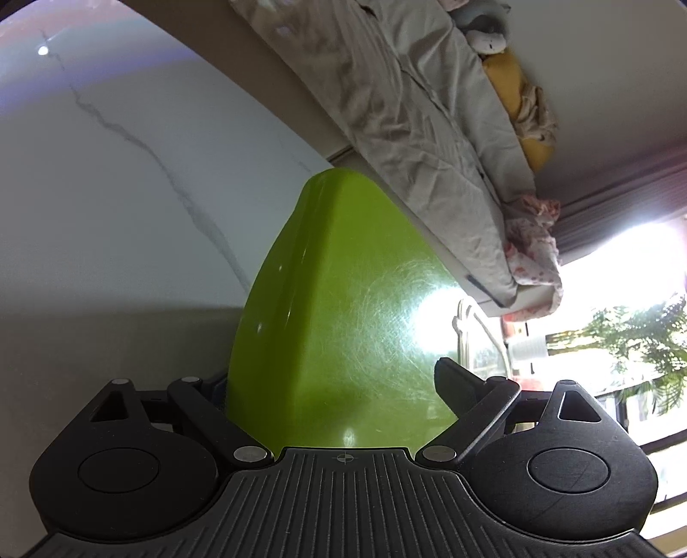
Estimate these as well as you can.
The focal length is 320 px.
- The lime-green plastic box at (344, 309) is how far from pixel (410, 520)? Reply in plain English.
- Between pixel (410, 520) and the lime-green plastic box at (344, 309), the distance is 9.8 cm.
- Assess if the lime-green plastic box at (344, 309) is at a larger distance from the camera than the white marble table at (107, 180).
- no
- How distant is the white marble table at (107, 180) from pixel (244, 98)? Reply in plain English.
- Between pixel (244, 98) and the white marble table at (107, 180), the distance is 21.0 cm.
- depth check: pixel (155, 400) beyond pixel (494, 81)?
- no
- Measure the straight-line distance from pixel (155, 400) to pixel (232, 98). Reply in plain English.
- Pixel (155, 400) and pixel (232, 98) sit about 33.9 cm from each other.
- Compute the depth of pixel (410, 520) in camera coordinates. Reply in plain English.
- The distance between the lens and pixel (410, 520) is 4.5 cm.
